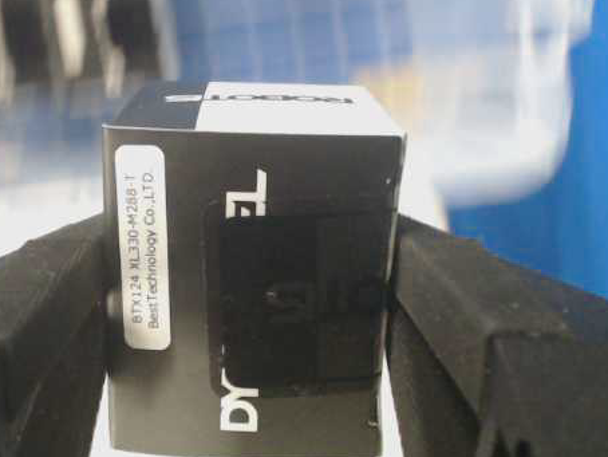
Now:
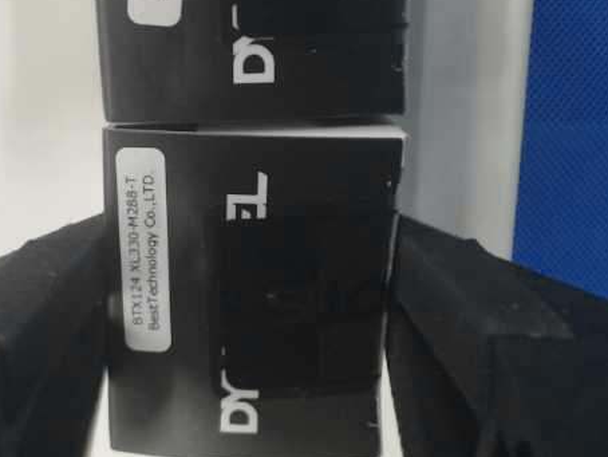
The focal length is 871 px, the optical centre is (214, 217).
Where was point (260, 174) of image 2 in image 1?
moved
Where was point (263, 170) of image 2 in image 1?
moved
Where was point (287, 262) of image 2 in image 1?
moved
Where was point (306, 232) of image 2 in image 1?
moved
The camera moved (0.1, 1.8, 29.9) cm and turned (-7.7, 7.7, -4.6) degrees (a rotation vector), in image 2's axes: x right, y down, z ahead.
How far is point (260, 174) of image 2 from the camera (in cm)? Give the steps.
Same point in image 1: it moved, so can't triangulate
Depth: about 13.9 cm
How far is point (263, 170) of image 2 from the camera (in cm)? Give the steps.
Same point in image 1: it moved, so can't triangulate
Depth: about 13.9 cm
